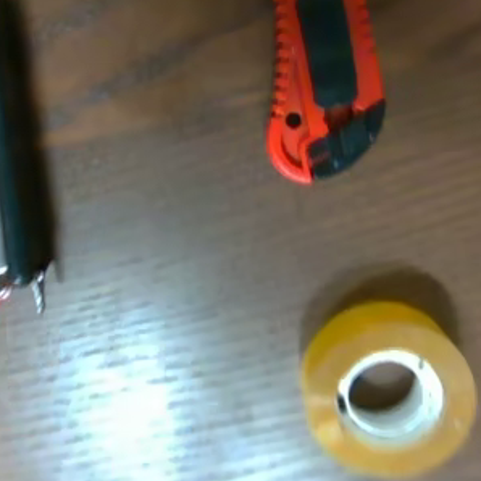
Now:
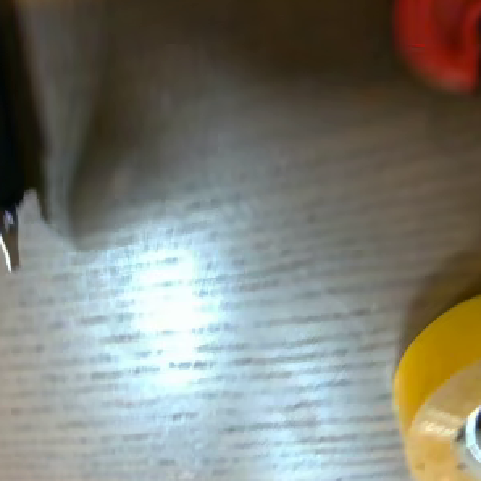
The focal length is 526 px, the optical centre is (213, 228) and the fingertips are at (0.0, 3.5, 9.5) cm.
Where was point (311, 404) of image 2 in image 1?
[247, 404]
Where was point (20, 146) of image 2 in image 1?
[47, 230]
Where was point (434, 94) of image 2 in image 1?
[294, 189]
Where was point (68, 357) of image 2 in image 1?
[73, 384]
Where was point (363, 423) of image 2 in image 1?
[285, 415]
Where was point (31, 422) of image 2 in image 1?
[43, 441]
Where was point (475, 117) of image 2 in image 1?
[319, 201]
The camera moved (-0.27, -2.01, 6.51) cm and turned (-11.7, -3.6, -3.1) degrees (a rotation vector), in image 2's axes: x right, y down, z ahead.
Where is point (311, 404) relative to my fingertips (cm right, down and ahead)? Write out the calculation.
In image 1: (247, 404)
Lens distortion: small
With the camera's turn undone = (247, 404) rotated by (11.7, 3.6, 3.1) degrees = (272, 294)
Disparity in y = 294 - 404 = -110 px
Pixels from centre = 294 - 228 = 66 px
Depth = (focal length · move down - pixels from centre · move ahead) / disparity = (526 · (-2.01) - 66 · 6.51) / (-110) = (-1057.26 - 429.66) / (-110) = -1486.92 / (-110) = 13.5 cm
Right of the camera = (x - centre x) · depth / focal length = (311 - 213) · 13.5 / 526 = 2.5 cm
Down from the camera = (y - centre y) · depth / focal length = (404 - 228) · 13.5 / 526 = 4.5 cm
Offset = (right, down, depth) - fingertips = (2.5, 4.5, 13.5) - (0.0, 3.5, 9.5) = (2.5, 1.0, 4.0) cm
Would closing now pinch that exact spot? no
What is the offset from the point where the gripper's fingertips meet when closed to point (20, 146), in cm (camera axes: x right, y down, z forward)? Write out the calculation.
In image 1: (47, 230)
Lens distortion: small
With the camera's turn undone = (47, 230) rotated by (11.7, 3.6, 3.1) degrees = (83, 114)
Disparity in x = 83 - 20 = 63 px
Pixels from centre = 83 - 213 = -130 px
Depth = (focal length · move right - pixels from centre · move ahead) / disparity = (526 · (-0.27) - (-130) · 6.51) / 63 = (-142.02 - (-846.3)) / 63 = 704.28 / 63 = 11.2 cm
Right of the camera = (x - centre x) · depth / focal length = (20 - 213) · 11.2 / 526 = -4.1 cm
Down from the camera = (y - centre y) · depth / focal length = (146 - 228) · 11.2 / 526 = -1.7 cm
Offset = (right, down, depth) - fingertips = (-4.1, -1.7, 11.2) - (0.0, 3.5, 9.5) = (-4.1, -5.2, 1.7) cm
Would closing now pinch that exact spot? no
